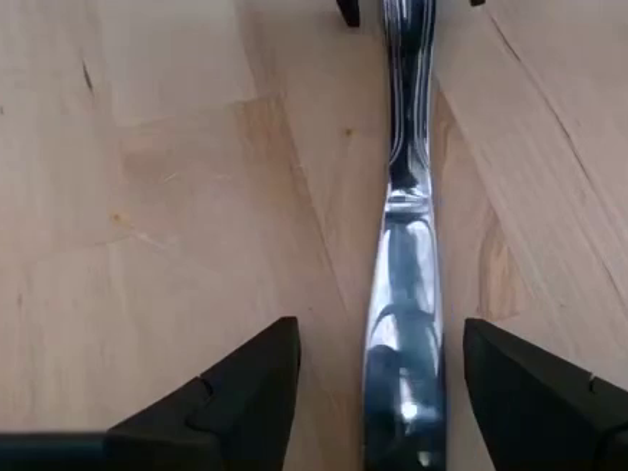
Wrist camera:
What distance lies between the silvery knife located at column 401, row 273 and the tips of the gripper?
20 mm
